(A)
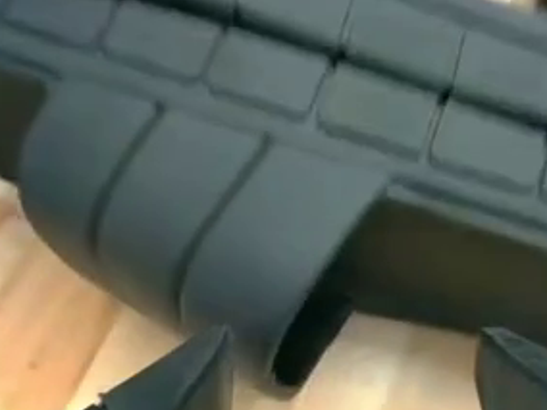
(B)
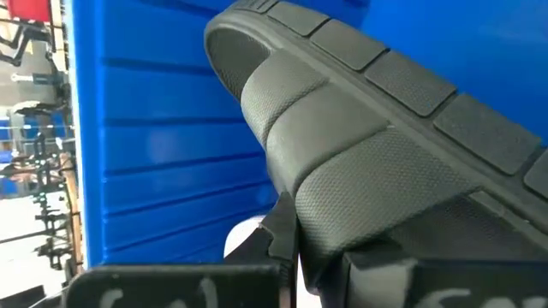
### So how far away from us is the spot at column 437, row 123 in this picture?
8.3cm

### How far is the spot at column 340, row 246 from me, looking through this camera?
6.6cm

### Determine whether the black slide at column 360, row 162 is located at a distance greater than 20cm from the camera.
Nope

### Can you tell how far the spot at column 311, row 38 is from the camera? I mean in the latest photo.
10.5cm

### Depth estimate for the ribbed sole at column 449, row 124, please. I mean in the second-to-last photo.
13.1cm

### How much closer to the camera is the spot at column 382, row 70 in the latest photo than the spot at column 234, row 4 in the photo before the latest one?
4.9cm

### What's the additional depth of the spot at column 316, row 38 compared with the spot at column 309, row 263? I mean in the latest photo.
2.5cm

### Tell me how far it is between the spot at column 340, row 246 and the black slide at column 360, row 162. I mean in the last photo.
2.5cm

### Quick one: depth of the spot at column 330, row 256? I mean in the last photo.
6.8cm

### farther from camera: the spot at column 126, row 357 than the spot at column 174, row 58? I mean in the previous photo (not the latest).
Yep

